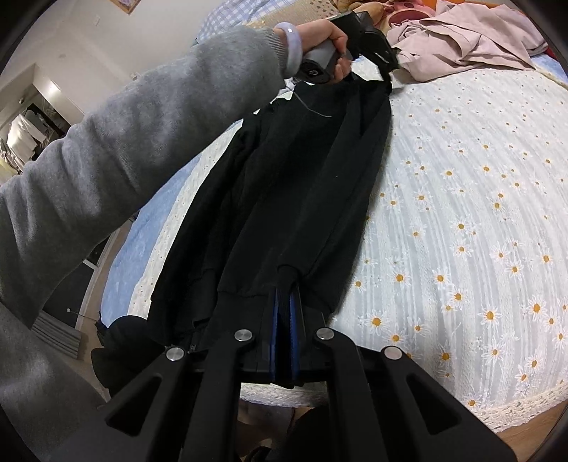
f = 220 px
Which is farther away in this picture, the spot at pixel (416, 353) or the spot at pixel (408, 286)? the spot at pixel (408, 286)
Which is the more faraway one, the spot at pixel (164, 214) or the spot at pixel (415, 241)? the spot at pixel (164, 214)
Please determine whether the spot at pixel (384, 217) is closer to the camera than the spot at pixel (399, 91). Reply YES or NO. YES
